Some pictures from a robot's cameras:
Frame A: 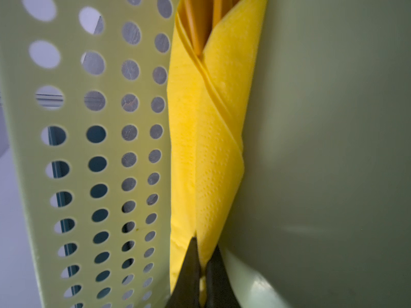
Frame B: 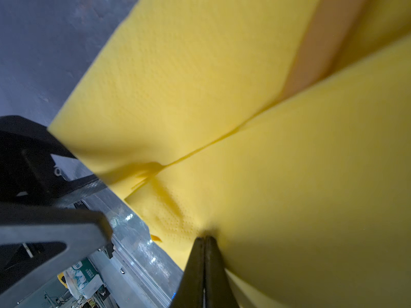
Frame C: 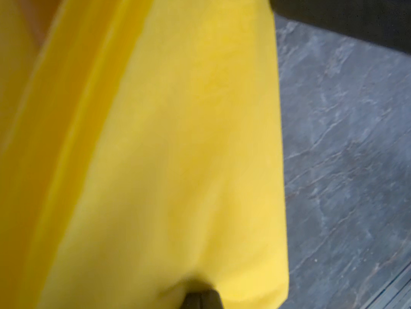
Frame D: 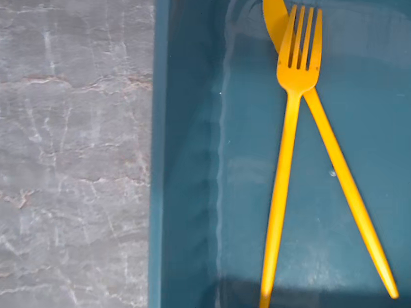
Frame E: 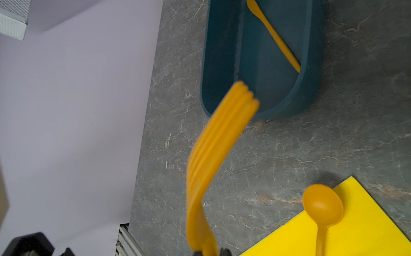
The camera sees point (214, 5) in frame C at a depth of 2.6in.
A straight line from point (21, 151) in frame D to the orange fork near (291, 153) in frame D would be 6.4in long.
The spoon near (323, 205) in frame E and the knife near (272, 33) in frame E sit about 9.0in from each other.
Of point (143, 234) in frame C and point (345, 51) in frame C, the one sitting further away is point (345, 51) in frame C.
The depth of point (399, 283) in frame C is 9.2in.
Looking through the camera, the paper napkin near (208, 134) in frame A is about 2.6in away.
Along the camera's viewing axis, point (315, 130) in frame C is 4.3in out.
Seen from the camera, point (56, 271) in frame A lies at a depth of 3.6in.
